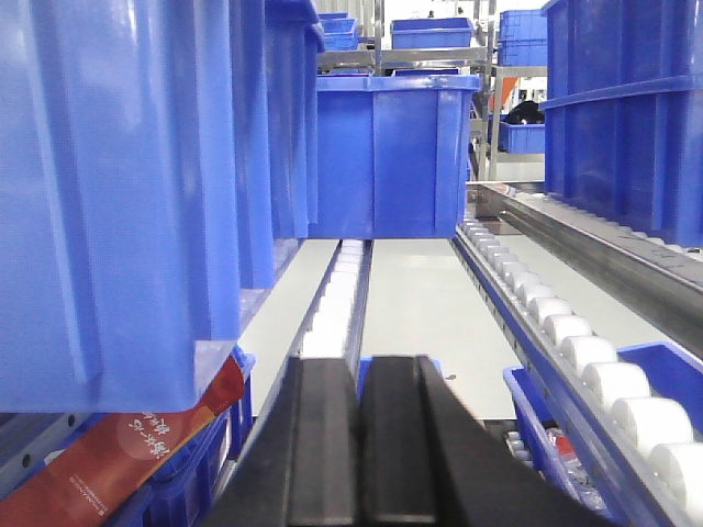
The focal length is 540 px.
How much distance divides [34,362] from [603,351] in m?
0.295

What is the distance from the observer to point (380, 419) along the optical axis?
0.090 m

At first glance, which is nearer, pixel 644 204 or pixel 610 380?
pixel 610 380

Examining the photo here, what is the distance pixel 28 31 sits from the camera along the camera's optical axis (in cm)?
15.8

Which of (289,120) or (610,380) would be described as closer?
(610,380)

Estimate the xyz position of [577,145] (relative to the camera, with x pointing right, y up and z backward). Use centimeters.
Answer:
(33.6, 14.9, -81.3)

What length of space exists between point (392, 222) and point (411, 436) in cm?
51.5

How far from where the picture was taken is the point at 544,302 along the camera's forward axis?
14.19 inches

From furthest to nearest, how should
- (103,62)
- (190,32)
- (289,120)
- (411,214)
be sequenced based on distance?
(411,214)
(289,120)
(190,32)
(103,62)

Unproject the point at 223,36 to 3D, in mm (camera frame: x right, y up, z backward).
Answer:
(-50, 81, -213)

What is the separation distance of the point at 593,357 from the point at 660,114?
1.170 ft

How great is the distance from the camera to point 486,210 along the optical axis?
35.72 inches

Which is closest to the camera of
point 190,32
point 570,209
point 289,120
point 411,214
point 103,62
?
point 103,62

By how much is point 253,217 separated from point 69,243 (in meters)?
0.135

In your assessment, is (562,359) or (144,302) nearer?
(144,302)

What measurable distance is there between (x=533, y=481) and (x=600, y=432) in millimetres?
248

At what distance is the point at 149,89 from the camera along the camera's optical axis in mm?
168

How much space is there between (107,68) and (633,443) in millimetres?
269

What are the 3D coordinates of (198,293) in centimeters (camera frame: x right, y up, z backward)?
(-5.8, -1.9, -20.8)

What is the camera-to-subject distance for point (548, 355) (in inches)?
13.71

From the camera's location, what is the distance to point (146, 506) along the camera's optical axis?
614 millimetres

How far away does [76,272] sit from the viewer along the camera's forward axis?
17.8 centimetres

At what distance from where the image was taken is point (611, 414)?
28.1 cm
